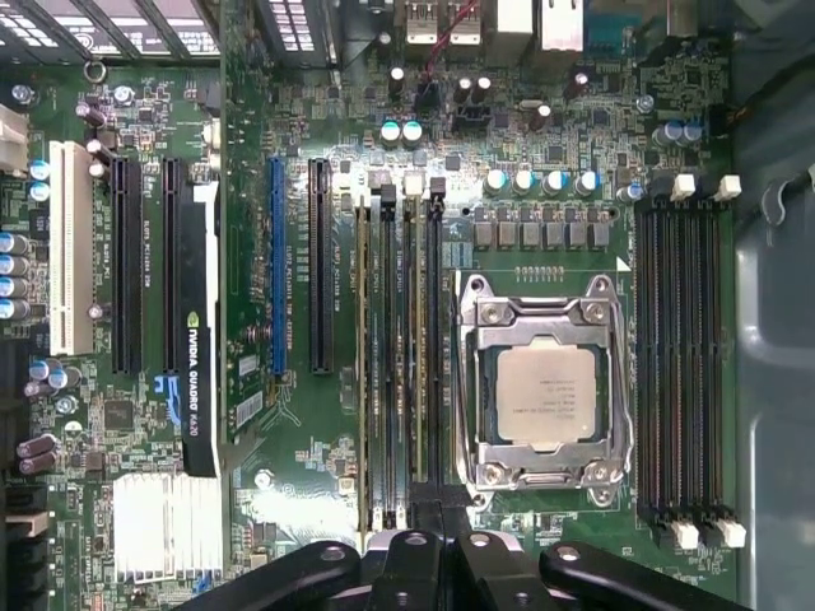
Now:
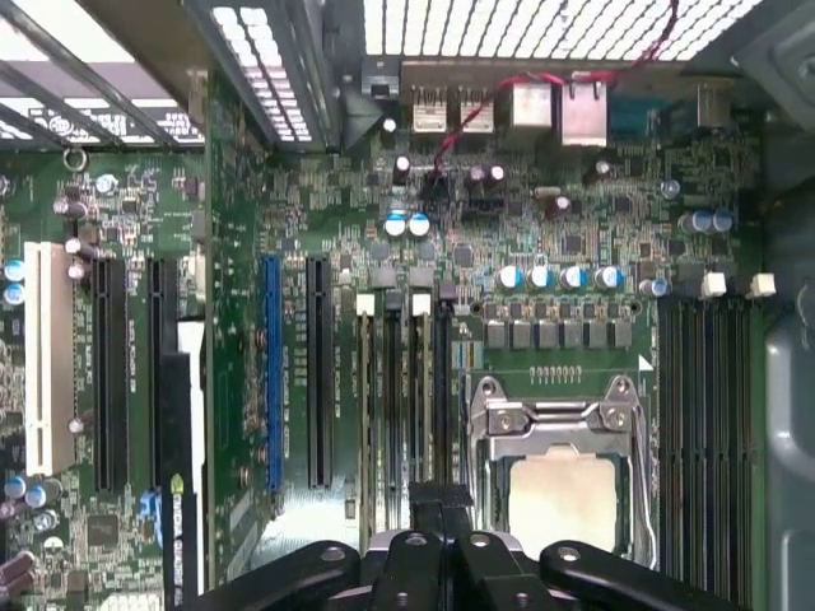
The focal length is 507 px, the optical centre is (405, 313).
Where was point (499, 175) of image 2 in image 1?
[486, 85]
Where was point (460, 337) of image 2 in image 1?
[450, 238]
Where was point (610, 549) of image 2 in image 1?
[591, 434]
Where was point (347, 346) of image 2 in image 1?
[345, 245]
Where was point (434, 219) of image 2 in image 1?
[426, 128]
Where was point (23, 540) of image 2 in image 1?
[46, 423]
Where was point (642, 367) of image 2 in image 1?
[620, 268]
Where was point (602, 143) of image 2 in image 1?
[580, 49]
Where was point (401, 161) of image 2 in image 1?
[396, 71]
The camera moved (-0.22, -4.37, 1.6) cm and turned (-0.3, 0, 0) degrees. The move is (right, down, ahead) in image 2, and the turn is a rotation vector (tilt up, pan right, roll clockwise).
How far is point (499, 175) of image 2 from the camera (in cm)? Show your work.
Match in image 1: (486, 85)
Lens distortion: small
Corrected for the turn = (486, 85) rotated by (0.3, 0, 0) degrees = (486, 82)
Parallax in y = 82 - 175 = -93 px
Pixels from centre = 82 - 313 = -231 px
Depth = (focal length × move down - pixels from centre × move ahead) / parallax = (507 × (-4.37) - (-231) × 1.6) / (-93) = (-2215.59 - (-369.6)) / (-93) = -1845.99 / (-93) = 19.8 cm
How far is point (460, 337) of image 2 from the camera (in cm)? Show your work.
Match in image 1: (450, 238)
Lens distortion: small
Corrected for the turn = (450, 238) rotated by (0.3, 0, 0) degrees = (450, 235)
Parallax in y = 235 - 337 = -102 px
Pixels from centre = 235 - 313 = -78 px
Depth = (focal length × move down - pixels from centre × move ahead) / parallax = (507 × (-4.37) - (-78) × 1.6) / (-102) = (-2215.59 - (-124.8)) / (-102) = -2090.79 / (-102) = 20.5 cm
